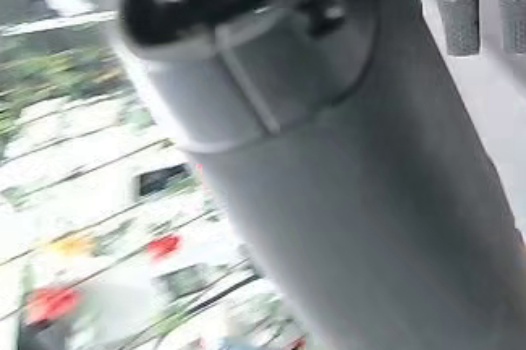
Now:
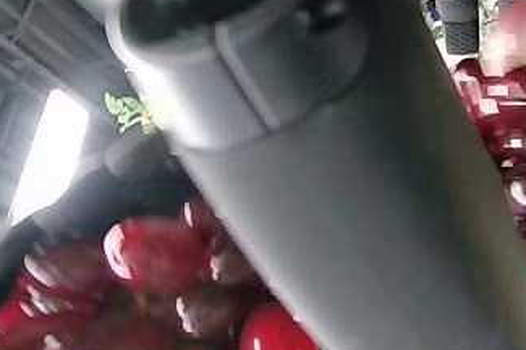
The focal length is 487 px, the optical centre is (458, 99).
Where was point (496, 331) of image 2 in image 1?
on the gripper
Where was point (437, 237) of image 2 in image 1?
on the gripper
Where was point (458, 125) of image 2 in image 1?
on the gripper
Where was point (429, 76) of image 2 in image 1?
on the gripper
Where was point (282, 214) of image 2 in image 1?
on the gripper
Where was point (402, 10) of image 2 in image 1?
on the gripper
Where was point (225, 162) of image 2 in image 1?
on the gripper
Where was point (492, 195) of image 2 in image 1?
on the gripper
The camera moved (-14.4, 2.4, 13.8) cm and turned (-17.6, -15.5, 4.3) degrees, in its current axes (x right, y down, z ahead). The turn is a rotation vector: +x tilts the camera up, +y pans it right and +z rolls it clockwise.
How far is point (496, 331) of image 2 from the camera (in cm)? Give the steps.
Match in image 1: it moves with the camera, so can't triangulate
Depth ≈ 7.1 cm
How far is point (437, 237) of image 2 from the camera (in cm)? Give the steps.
Match in image 1: it moves with the camera, so can't triangulate
Depth ≈ 6.2 cm
